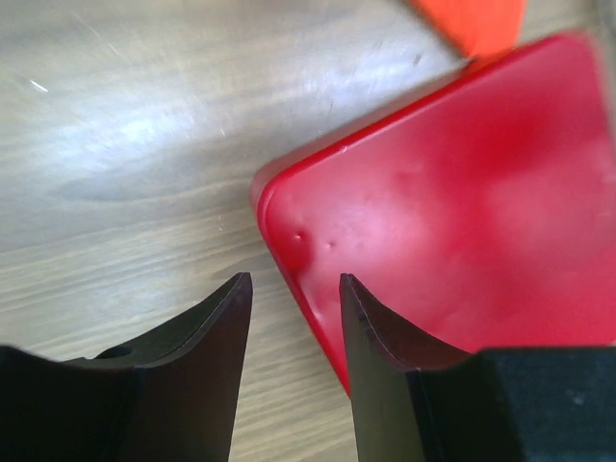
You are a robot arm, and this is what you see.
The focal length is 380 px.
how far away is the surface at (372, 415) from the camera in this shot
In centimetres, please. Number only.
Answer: 7.3
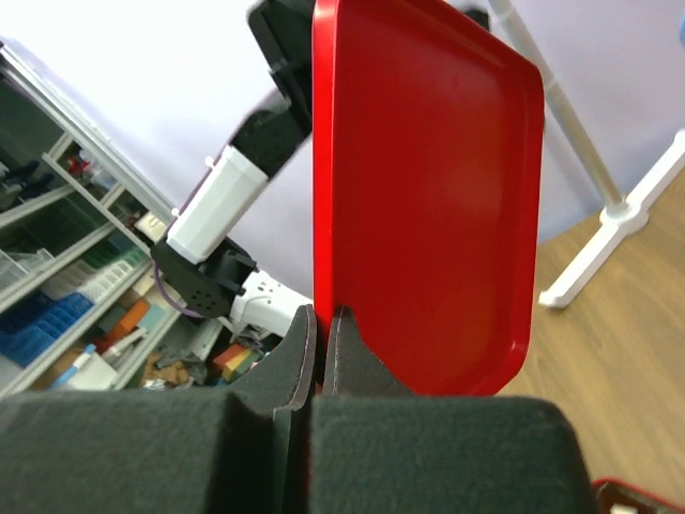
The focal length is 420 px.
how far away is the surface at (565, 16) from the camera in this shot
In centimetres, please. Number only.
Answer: 61.5
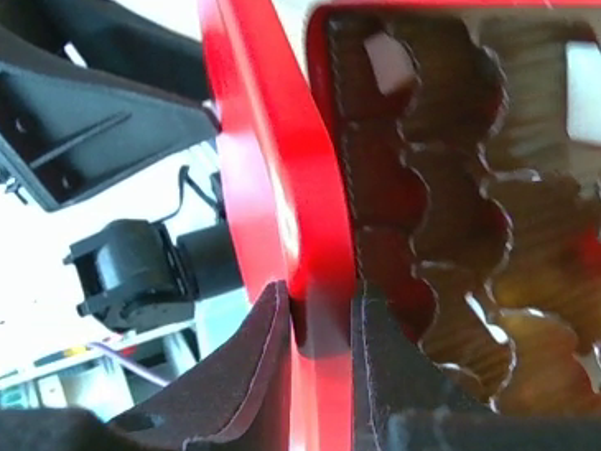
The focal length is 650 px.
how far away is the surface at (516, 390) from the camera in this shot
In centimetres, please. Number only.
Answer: 21.0
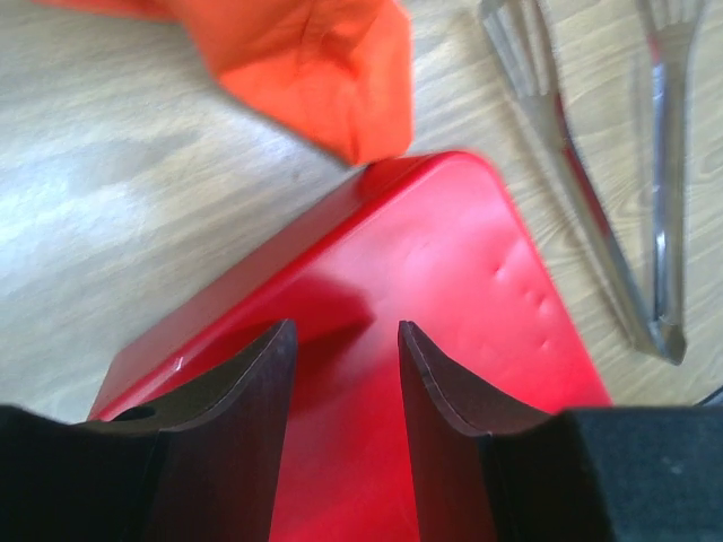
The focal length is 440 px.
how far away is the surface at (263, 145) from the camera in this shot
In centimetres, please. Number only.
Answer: 20.1
